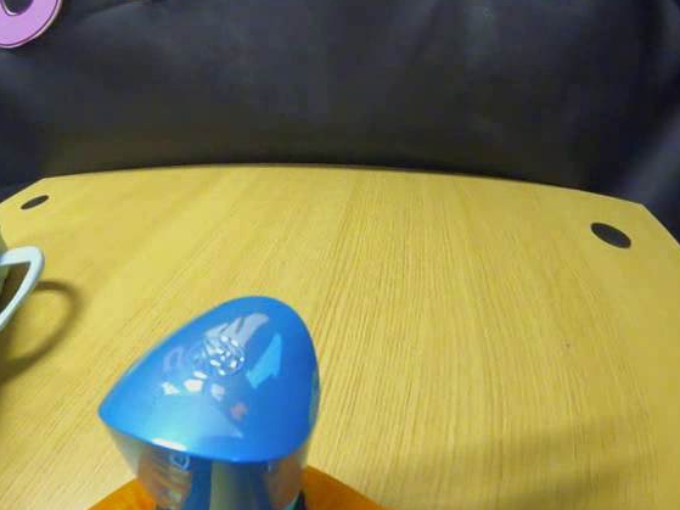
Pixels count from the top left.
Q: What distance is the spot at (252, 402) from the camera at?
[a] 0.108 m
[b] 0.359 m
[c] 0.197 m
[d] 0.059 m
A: d
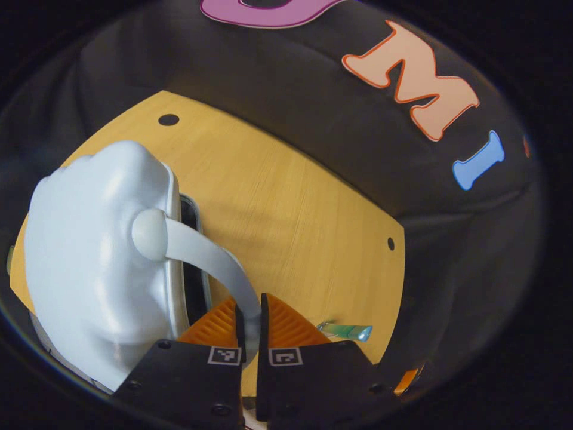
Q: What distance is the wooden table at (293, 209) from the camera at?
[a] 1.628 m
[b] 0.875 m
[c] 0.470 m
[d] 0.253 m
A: c
